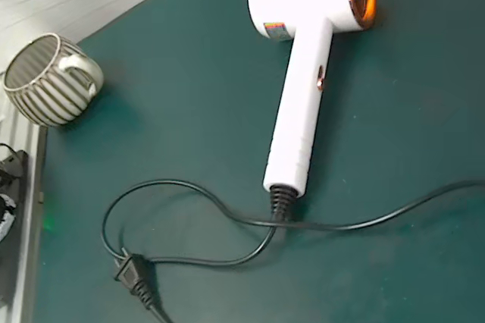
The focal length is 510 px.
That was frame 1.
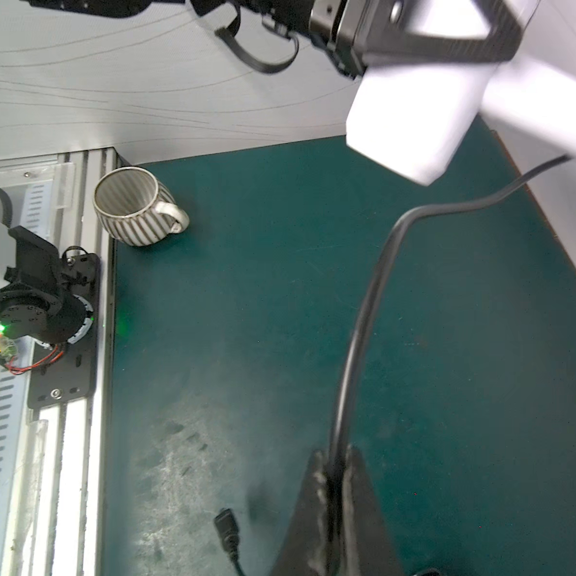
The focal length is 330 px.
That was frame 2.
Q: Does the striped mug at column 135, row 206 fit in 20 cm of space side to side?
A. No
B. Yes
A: B
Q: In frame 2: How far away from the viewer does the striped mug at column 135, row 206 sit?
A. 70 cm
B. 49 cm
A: B
